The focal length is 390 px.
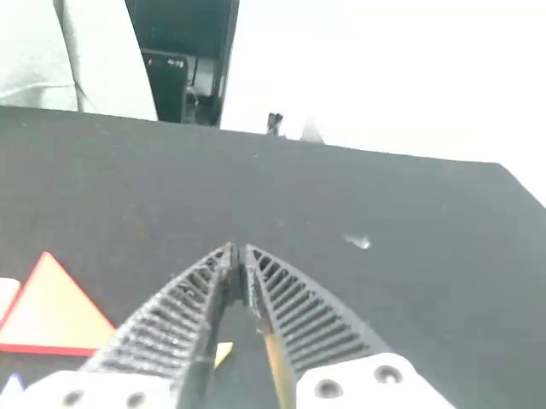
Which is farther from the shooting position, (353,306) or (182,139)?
(182,139)

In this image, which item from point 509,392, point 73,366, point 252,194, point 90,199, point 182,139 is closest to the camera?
point 73,366

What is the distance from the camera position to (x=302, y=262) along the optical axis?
11.87 inches

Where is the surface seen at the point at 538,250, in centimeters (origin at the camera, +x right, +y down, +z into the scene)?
(26.1, 5.0, 37.4)

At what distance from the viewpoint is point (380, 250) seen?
1.086 feet

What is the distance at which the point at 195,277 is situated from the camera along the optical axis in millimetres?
107

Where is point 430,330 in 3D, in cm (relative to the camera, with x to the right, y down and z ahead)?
(11.5, 9.3, 27.5)

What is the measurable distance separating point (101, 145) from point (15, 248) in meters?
0.14

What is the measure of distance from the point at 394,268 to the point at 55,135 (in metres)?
0.33

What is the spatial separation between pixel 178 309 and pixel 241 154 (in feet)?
1.05

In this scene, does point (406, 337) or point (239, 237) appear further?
point (239, 237)

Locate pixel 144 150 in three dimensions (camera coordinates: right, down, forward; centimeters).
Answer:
(-12.1, -4.7, 38.1)

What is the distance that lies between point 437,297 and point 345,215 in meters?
0.10

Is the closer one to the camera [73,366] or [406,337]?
[73,366]

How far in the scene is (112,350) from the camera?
82 mm

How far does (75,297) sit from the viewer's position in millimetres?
239

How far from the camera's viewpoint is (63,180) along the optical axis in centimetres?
32.5

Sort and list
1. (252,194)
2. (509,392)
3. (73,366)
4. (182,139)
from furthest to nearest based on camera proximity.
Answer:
(182,139), (252,194), (509,392), (73,366)

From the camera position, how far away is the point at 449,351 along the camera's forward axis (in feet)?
0.86

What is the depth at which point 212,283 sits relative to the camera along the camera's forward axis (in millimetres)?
106

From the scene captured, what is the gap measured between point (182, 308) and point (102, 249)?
0.671 ft

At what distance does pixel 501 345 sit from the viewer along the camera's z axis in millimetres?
276

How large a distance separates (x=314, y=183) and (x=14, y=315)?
0.27 m
